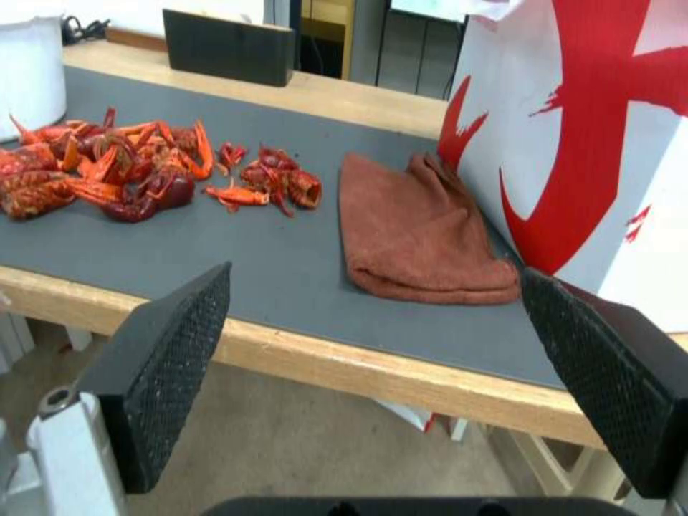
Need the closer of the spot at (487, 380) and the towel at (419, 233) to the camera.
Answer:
The spot at (487, 380).
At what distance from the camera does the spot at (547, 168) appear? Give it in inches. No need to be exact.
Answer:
Roughly 12 inches.
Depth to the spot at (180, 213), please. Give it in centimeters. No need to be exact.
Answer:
Roughly 33 centimeters.
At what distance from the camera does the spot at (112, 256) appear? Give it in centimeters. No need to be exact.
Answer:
Roughly 27 centimeters.
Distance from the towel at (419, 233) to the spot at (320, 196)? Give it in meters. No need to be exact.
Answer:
Roughly 0.12 meters.
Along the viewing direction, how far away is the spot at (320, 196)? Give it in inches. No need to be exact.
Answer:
Roughly 15 inches.
